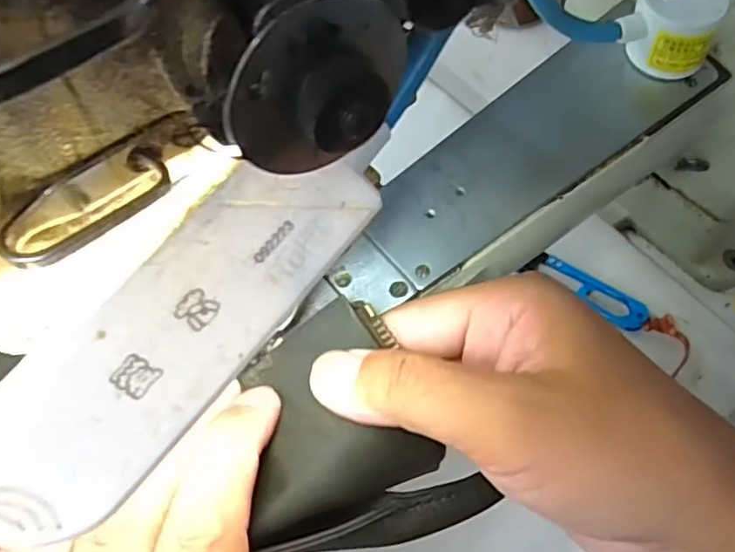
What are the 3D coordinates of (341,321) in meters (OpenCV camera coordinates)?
(-0.007, 0.014, 0.204)

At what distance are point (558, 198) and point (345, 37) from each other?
0.563 feet

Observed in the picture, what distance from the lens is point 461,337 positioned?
19.7cm

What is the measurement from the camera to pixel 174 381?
0.346 feet

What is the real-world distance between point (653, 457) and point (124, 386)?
0.409ft

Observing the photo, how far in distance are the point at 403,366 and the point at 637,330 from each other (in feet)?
0.665

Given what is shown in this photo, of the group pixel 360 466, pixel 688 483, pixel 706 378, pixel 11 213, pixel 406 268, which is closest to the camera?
pixel 11 213

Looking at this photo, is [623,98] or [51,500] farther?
[623,98]

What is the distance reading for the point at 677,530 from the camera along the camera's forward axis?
0.155 m

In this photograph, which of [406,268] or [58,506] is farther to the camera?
[406,268]

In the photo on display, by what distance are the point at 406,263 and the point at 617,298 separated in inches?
6.86

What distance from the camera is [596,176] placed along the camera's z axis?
0.783 ft

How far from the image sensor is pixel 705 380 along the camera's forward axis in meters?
0.312

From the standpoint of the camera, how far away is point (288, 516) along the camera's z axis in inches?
7.44

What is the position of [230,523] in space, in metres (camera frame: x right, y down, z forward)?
(-0.034, 0.063, 0.170)

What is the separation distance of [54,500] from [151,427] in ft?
0.051

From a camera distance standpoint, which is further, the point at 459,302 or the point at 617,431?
the point at 459,302

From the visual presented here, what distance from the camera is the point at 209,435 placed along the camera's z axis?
18.4 centimetres

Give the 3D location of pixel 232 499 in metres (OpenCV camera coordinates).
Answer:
(-0.034, 0.058, 0.172)

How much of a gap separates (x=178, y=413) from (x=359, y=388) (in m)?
0.086

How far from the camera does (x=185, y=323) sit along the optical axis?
105 millimetres

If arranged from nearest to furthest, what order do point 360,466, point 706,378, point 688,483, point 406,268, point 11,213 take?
point 11,213
point 688,483
point 360,466
point 406,268
point 706,378

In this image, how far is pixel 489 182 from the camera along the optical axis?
0.780ft
